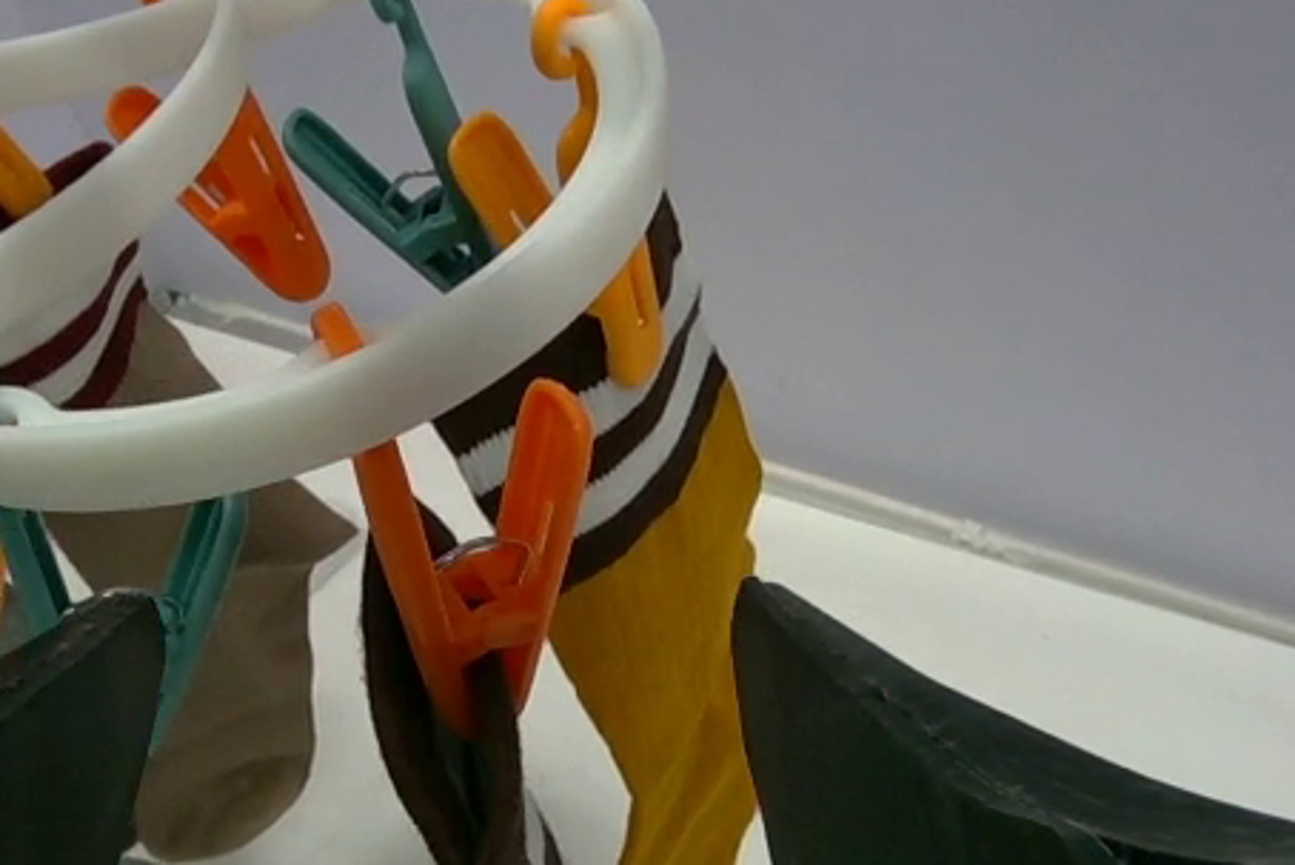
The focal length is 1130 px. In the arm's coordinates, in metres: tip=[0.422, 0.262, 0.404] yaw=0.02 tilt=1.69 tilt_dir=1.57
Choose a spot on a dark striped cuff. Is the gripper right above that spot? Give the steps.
Dark striped cuff: pixel (457, 775)
Where the gripper would land: (475, 703)
Offset right in the image ≈ -0.004 m
Offset up in the image ≈ -0.005 m
Image right, in the arm's axes = (cos(yaw), sin(yaw)) = (cos(0.02), sin(0.02)) = (1.000, 0.020)
Image up, in the arm's axes = (-sin(yaw), cos(yaw)) = (-0.020, 1.000)
Move = offset right · image right + offset up · image up = -0.004 · (1.000, 0.020) + (-0.005) · (-0.020, 1.000) = (-0.004, -0.005) m
New position = tip + move = (0.422, 0.262) + (-0.004, -0.005) = (0.418, 0.257) m
Distance to move = √((-0.004)² + (-0.005)²) = 0.006 m
Lined up (within 0.02 m)? 0.006 < 0.02, so yes
